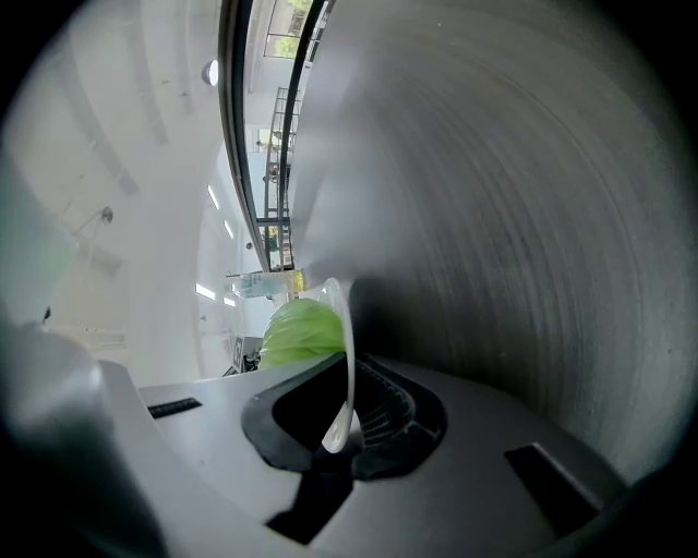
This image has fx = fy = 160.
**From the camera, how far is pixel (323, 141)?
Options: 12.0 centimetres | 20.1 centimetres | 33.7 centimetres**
20.1 centimetres

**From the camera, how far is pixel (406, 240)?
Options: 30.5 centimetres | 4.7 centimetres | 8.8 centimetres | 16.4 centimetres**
8.8 centimetres

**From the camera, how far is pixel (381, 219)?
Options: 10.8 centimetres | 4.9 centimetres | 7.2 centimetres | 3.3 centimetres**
10.8 centimetres

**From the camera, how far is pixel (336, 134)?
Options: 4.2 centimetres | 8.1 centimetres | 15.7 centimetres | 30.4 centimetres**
15.7 centimetres

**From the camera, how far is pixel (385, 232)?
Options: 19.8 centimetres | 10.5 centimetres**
10.5 centimetres

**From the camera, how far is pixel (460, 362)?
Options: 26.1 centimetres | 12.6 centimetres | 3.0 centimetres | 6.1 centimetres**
6.1 centimetres

